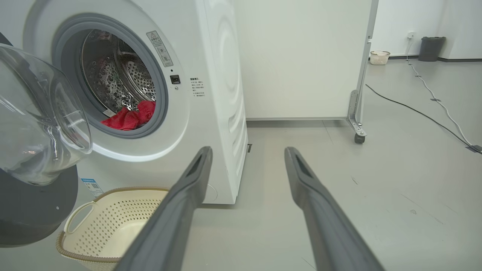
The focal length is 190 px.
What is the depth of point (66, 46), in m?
0.467
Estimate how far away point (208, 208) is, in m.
0.672
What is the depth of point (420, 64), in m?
2.023
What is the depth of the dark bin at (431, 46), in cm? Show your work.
Real size ≈ 23.9 cm
Edge pixels: (429, 61), (433, 37)
Size in the image = sqrt((433 - 429)^2 + (61 - 37)^2) = 24 px
Distance from the camera = focal length * real size / size in the image = 190 * 23.9 / 24 = 189.2 cm
